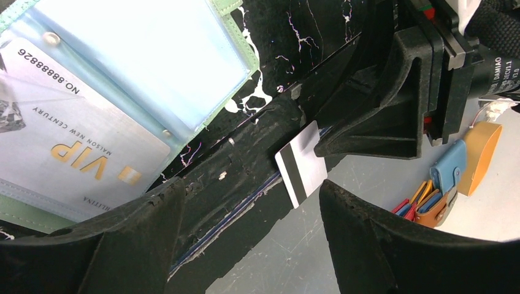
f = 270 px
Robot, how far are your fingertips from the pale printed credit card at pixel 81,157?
0.087 m

